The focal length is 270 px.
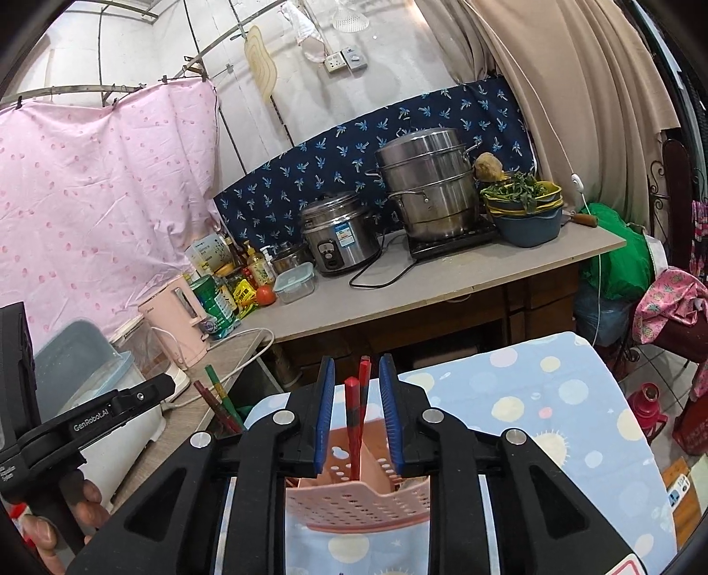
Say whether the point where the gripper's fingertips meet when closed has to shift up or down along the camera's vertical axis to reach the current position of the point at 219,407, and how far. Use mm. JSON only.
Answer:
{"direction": "down", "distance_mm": 79}

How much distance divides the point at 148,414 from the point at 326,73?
1.395 metres

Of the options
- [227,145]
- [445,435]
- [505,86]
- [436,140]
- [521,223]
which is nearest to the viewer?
[445,435]

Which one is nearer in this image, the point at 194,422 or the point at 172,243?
the point at 194,422

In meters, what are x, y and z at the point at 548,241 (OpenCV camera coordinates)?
(0.536, -0.156, 0.616)

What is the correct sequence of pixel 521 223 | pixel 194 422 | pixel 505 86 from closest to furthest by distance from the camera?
pixel 194 422, pixel 521 223, pixel 505 86

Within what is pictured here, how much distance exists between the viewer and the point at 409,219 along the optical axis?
0.788 metres

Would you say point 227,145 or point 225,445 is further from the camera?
point 227,145

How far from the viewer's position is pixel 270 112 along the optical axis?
3.421ft

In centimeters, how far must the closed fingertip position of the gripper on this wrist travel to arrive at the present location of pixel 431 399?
31.7

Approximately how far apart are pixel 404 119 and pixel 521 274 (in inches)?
30.13

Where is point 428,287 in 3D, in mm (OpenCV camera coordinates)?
(179, -24, 661)

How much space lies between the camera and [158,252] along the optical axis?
83.3cm

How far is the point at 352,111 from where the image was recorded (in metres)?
1.014

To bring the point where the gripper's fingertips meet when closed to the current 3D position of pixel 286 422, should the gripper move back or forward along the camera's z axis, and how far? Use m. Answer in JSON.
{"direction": "back", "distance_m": 0.055}

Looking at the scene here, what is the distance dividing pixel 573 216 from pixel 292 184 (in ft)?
3.613

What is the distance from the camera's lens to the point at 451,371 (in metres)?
0.431

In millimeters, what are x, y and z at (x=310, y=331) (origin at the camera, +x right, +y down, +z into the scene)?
(-117, 87, 699)

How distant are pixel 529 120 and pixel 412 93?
1.713ft

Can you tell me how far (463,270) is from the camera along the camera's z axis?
66.9cm

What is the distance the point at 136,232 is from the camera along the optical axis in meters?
0.730

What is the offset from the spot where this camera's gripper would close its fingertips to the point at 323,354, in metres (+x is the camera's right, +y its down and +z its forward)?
(-0.108, 0.152, 0.757)

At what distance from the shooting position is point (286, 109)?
1031mm

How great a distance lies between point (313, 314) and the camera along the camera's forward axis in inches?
30.47

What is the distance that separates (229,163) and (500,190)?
123.3cm

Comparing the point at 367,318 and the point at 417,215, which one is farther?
the point at 417,215

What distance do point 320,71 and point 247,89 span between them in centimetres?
37.8
